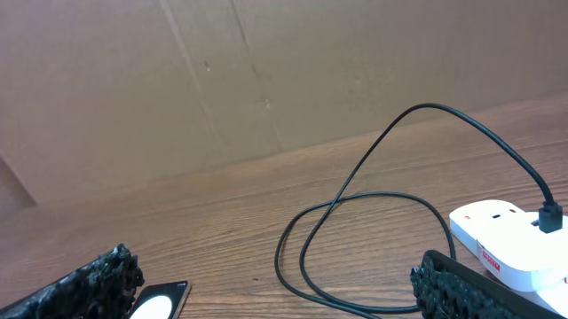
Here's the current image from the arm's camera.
Lining my fingers up with the white adapter takes a sideways move of 17.9 centimetres to the right.
In the gripper's forward direction, the gap from the tips to the white adapter measures 9.6 centimetres.
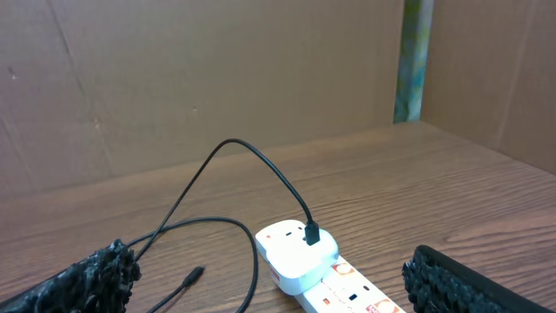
Lining my fingers up with the white adapter seen at x=300, y=262 takes a sideways move of 2.2 centimetres to the right.
In the gripper's forward direction, the gap from the tips to the white adapter seen at x=300, y=262 measures 12.7 centimetres.
